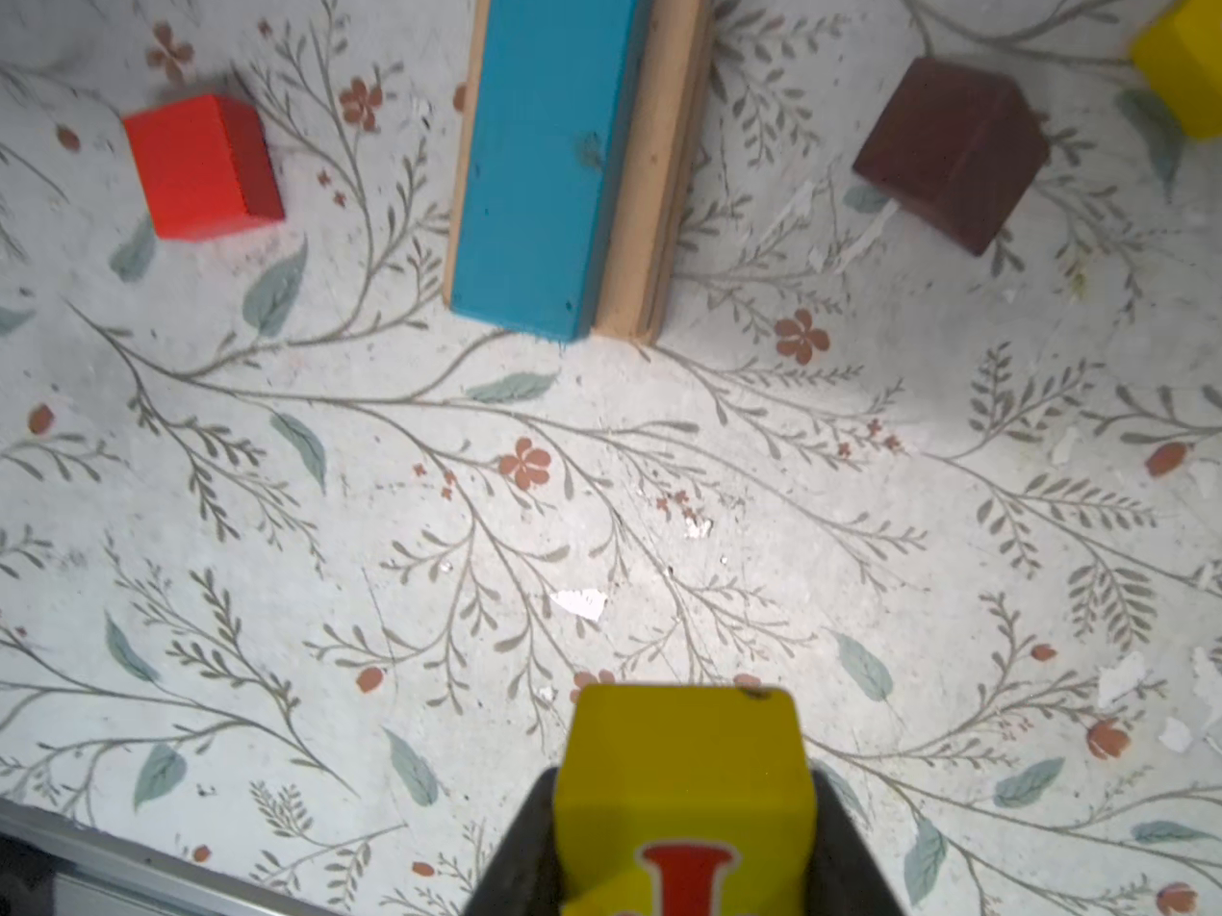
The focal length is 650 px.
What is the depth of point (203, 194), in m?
0.175
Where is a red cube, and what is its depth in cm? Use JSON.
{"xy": [196, 140], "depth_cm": 17.2}
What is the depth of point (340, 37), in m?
0.177
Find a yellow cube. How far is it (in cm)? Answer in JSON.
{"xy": [684, 794], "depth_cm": 7.3}
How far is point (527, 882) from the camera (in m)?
0.071
